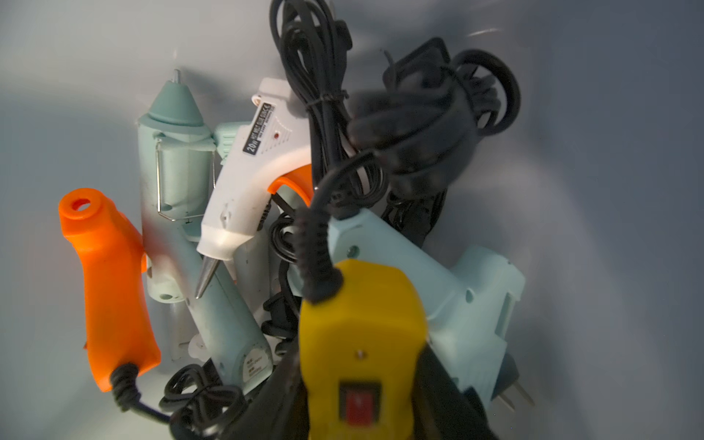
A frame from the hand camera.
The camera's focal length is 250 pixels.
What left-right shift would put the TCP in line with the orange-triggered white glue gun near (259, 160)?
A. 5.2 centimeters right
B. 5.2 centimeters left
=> B.
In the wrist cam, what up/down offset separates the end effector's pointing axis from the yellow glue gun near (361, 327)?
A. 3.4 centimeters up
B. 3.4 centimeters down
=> A.
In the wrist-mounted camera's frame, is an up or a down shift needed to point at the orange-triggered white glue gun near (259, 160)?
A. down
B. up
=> B.
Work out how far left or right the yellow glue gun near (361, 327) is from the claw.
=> 0.2 centimeters left
